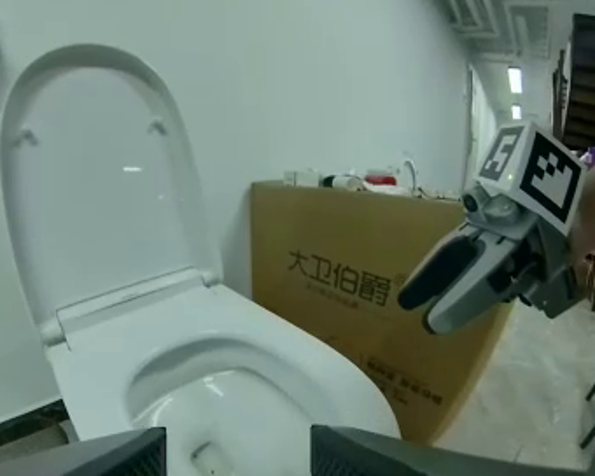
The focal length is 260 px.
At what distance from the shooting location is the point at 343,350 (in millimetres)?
791

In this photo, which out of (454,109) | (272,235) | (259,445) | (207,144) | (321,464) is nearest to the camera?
(321,464)

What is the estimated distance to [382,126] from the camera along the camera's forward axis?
1636mm

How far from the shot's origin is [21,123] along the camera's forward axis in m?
0.30

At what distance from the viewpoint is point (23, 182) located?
1.011ft

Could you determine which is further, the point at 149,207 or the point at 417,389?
the point at 417,389

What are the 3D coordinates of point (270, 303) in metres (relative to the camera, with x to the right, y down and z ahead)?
(-0.103, 0.256, 1.011)

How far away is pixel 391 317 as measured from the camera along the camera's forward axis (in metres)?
0.67

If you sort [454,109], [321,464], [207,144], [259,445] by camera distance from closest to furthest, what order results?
[321,464] → [259,445] → [207,144] → [454,109]

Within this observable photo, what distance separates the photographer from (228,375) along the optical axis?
48.4 centimetres

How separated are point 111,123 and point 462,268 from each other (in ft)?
2.03

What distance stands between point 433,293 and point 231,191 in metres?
0.78

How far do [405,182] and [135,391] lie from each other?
4.987 ft

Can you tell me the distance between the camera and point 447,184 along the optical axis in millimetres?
3042

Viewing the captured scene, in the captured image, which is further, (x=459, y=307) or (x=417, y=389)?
(x=417, y=389)

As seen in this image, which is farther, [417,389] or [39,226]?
[417,389]

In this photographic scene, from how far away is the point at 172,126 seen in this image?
53.1 cm

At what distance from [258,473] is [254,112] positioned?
3.508 ft

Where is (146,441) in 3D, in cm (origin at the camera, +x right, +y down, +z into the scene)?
(-4.6, 6.4, 5.8)

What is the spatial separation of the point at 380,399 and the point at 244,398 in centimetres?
29.9

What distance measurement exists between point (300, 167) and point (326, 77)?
447 mm

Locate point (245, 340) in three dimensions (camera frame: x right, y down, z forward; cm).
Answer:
(-8.5, 17.3, 41.7)

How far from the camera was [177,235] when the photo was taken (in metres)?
0.55
